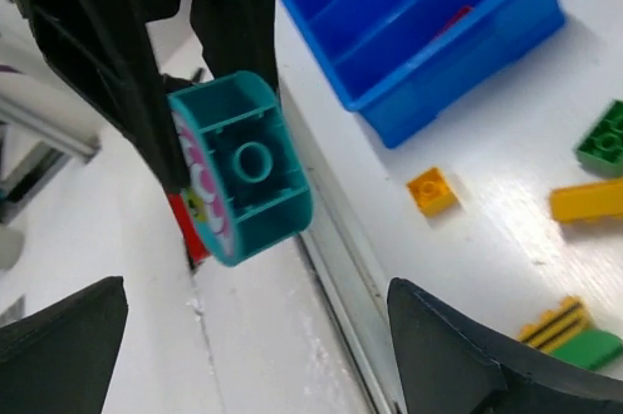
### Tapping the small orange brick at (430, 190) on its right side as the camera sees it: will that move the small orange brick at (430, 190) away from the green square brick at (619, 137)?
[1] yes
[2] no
[1]

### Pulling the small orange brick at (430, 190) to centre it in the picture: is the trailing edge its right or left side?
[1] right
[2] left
[1]

